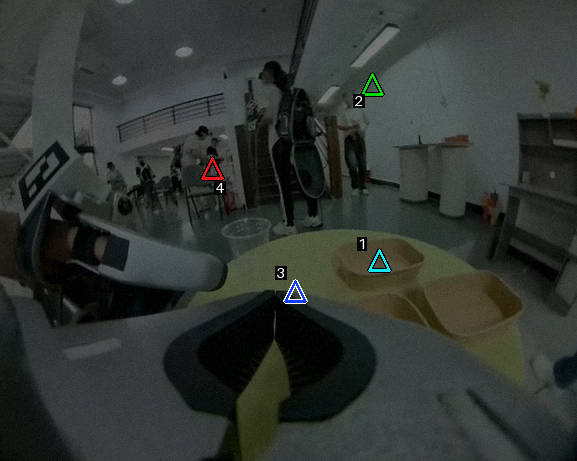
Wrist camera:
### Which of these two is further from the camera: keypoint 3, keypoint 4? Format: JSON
{"answer": "keypoint 4"}

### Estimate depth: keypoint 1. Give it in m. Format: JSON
{"answer_m": 0.39}

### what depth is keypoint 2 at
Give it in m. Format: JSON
{"answer_m": 2.46}

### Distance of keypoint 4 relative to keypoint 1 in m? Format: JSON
{"answer_m": 2.66}

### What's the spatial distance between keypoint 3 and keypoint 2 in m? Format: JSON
{"answer_m": 3.95}

